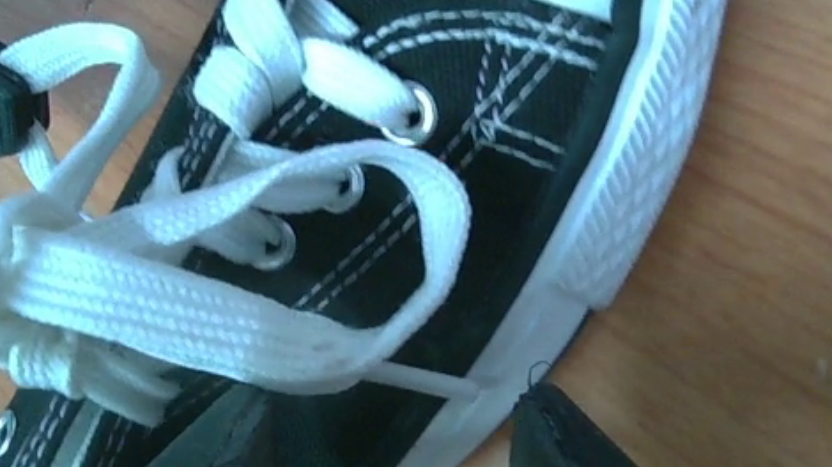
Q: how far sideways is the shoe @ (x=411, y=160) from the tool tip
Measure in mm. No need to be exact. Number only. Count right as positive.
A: 3
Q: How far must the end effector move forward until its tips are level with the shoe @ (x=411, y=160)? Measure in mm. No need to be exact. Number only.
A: 18
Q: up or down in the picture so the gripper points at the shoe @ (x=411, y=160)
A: up
